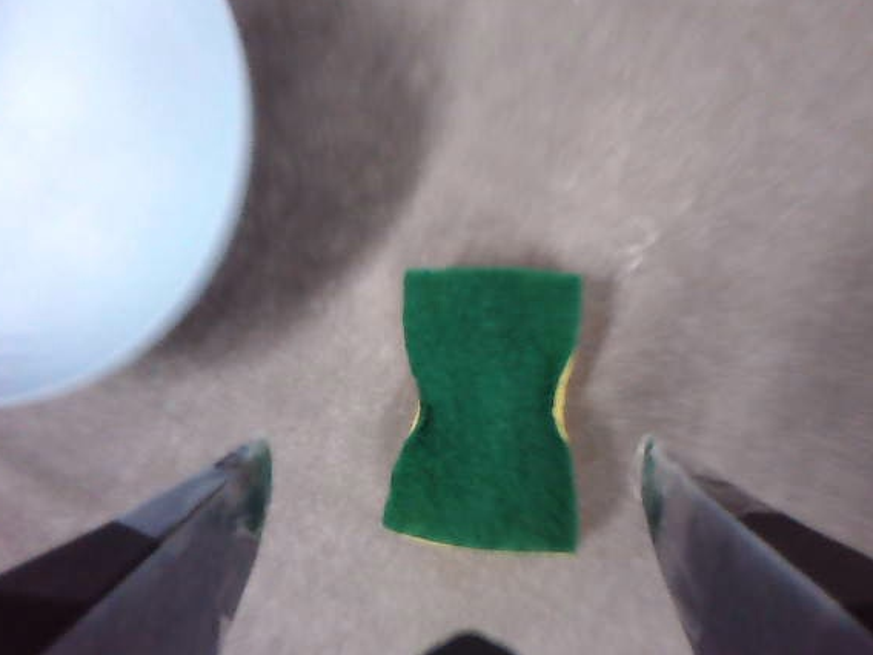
Operator: Along the gripper's forward direction, how far do the fingertips have left to the cloth at pixel <489, 409>? Roughly is fine. Write numbers in words.
Robot: Ten centimetres.
Operator: Give the two-axis move, ignoring depth, that centers the gripper on the plate at pixel <76, 159>. Roughly is fine. Write numbers in words.
Robot: Left by sixteen centimetres; up by three centimetres.
Operator: If we only count the gripper's forward direction, how far is the plate at pixel <76, 159> from the fingertips? Roughly is fine. Write numbers in words.
Robot: Nineteen centimetres.
Operator: Compute the lateral displacement of the cloth at pixel <489, 409> from the center of the fingertips. Roughly is fine. Write numbers in words.
Robot: Right by one centimetre.
